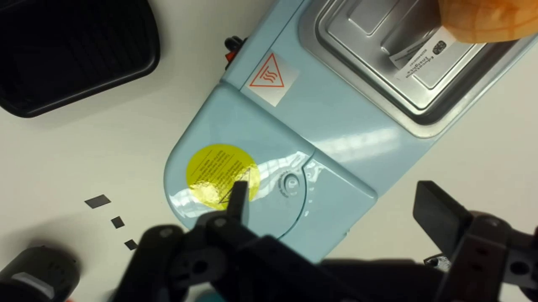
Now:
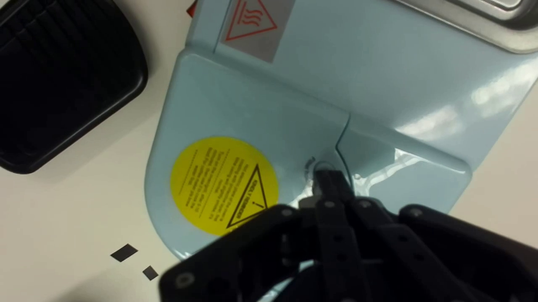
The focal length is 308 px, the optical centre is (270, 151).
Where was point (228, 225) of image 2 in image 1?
[220, 202]
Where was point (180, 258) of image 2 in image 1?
[179, 218]
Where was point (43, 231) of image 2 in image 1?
[24, 169]
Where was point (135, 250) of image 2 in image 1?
[108, 201]
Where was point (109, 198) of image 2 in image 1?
[96, 153]
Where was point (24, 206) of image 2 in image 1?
[10, 144]
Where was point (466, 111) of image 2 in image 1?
[382, 162]
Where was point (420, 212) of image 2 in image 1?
on the gripper
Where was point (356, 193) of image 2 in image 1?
[307, 197]
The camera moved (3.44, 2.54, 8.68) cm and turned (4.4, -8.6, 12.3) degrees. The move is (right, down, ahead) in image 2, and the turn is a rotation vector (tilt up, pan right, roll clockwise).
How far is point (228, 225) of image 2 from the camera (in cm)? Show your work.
In image 1: (220, 202)
Lens distortion: small
Corrected for the turn = (220, 202) rotated by (-4.4, 8.6, -12.3) degrees = (280, 231)
Shift in x = 280 - 228 = 52 px
Pixels from centre = 280 - 270 = 10 px
Depth = (focal length * move right - pixels from centre * move ahead) / shift = (308 * 3.44 - 10 * 8.68) / 52 = (1059.52 - 86.8) / 52 = 972.72 / 52 = 18.7 cm
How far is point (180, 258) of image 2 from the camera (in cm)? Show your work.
In image 1: (179, 218)
Lens distortion: small
Corrected for the turn = (179, 218) rotated by (-4.4, 8.6, -12.3) degrees = (244, 254)
Shift in x = 244 - 180 = 64 px
Pixels from centre = 244 - 270 = -26 px
Depth = (focal length * move right - pixels from centre * move ahead) / shift = (308 * 3.44 - (-26) * 8.68) / 64 = (1059.52 - (-225.68)) / 64 = 1285.2 / 64 = 20.1 cm
